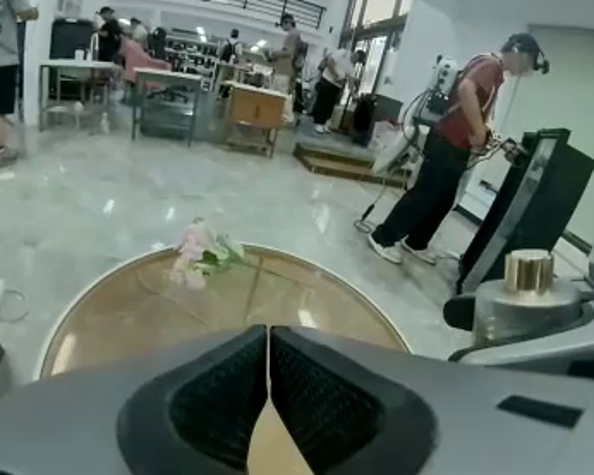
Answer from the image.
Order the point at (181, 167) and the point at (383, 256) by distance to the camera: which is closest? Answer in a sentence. Between the point at (383, 256) and the point at (181, 167), the nearer to the camera turns out to be the point at (383, 256).
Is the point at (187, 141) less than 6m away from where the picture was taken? Yep.
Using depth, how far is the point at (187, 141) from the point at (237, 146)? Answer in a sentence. In the real scene, the point at (187, 141) and the point at (237, 146) are separated by 0.6m, point to point.
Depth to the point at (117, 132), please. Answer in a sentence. From the viewpoint of this photo, the point at (117, 132) is 2.3m away.
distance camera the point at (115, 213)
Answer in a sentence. From the viewpoint of this photo, the point at (115, 213) is 1.2m away.
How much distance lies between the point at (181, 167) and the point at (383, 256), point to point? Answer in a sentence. Between the point at (181, 167) and the point at (383, 256), the distance is 1.8m.
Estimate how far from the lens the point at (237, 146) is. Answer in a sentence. In this image, the depth of the point at (237, 146) is roughly 3.0m.
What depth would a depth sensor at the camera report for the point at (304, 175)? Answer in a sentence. Judging by eye, the point at (304, 175) is 2.7m from the camera.
